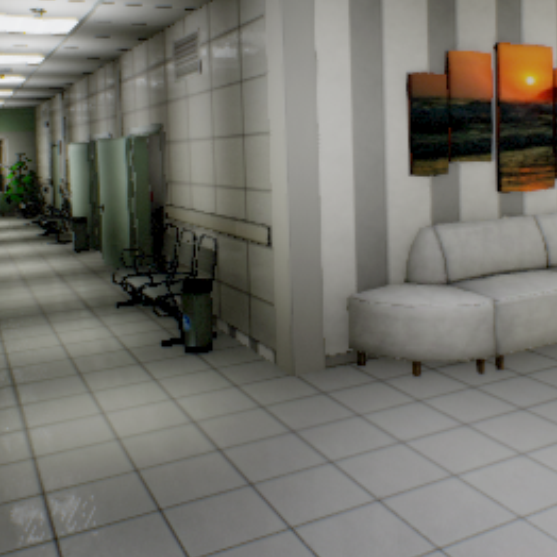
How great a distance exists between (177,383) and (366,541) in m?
2.59

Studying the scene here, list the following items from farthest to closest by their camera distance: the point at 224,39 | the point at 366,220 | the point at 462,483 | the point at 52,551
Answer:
1. the point at 224,39
2. the point at 366,220
3. the point at 462,483
4. the point at 52,551

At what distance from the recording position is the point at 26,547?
3.46 meters

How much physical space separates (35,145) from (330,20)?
18.0 m

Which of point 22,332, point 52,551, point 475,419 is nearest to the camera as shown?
point 52,551

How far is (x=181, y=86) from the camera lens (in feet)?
24.9

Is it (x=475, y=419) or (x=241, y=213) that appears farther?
(x=241, y=213)

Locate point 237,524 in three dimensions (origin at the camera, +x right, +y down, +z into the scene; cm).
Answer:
(-19, 117, 354)

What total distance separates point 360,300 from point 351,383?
0.67 m

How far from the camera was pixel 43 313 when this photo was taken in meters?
8.20

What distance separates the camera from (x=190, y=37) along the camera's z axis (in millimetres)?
7139

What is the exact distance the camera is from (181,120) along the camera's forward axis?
25.3 feet

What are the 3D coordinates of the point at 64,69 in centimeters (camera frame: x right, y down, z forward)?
(-362, -362, 1147)

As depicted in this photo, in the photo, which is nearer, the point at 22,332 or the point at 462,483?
the point at 462,483

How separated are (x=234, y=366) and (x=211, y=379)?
340 mm

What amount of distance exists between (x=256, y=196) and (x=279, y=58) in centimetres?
130

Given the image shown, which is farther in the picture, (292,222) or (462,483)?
(292,222)

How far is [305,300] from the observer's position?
5.57 m

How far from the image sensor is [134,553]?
132 inches

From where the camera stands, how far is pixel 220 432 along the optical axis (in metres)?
4.62

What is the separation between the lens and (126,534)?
3515 millimetres

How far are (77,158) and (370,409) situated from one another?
10.3 meters

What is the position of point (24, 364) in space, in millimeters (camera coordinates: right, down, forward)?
(-2207, 702, 6286)
